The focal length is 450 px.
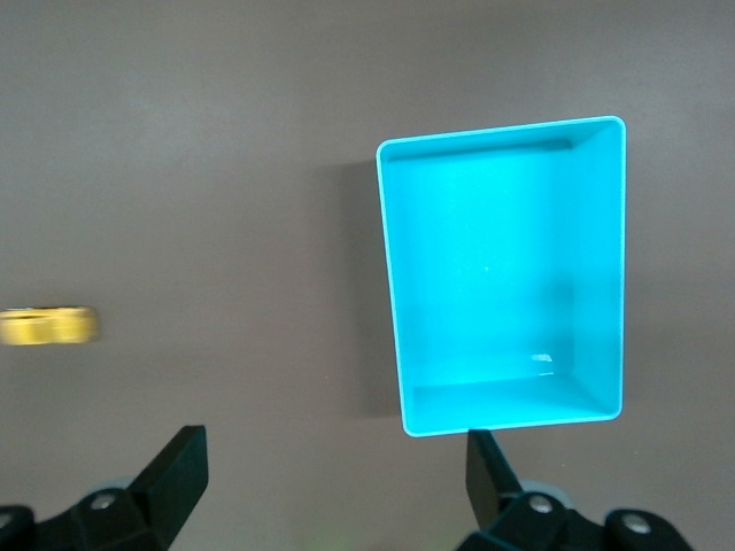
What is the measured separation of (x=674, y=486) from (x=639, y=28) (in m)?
0.593

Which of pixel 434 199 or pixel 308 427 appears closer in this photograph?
pixel 434 199

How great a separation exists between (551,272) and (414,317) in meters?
0.180

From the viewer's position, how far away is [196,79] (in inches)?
20.44

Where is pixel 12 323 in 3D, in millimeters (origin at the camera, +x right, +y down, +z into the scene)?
(-465, 60, 571)

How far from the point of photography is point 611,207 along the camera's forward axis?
0.453 metres

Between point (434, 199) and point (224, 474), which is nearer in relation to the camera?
point (434, 199)

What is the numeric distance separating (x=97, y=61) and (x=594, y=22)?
1.890 feet

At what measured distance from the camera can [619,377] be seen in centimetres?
46.2

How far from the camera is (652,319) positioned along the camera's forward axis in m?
0.563

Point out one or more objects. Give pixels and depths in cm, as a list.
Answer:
- bin (504,276): 55.5 cm

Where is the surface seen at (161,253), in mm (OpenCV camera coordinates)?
(-265, -31, 562)

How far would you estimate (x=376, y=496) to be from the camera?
623 mm

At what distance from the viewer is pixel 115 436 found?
24.24 inches

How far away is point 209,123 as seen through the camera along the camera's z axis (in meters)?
0.529

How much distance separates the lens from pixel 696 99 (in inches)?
20.07

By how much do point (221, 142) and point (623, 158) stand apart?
1.440 feet

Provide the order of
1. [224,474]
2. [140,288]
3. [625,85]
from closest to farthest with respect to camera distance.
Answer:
[625,85] < [140,288] < [224,474]
